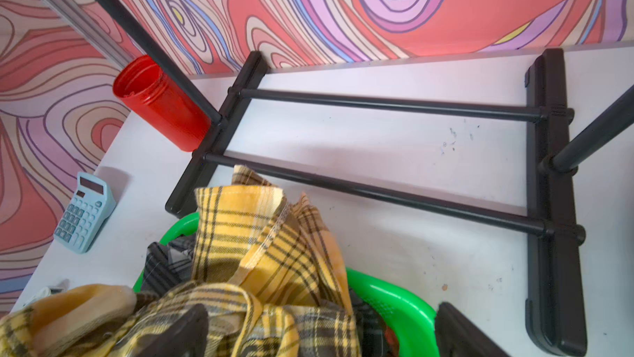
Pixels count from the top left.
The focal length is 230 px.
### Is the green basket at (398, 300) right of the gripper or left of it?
right

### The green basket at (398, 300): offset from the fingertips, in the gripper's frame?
7.2 cm right, 10.9 cm down, 9.4 cm forward

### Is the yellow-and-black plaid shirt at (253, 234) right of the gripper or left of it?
left

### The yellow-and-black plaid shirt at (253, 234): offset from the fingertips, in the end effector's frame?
6.7 cm left, 5.1 cm down, 11.4 cm forward

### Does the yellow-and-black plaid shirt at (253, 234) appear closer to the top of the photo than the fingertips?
yes

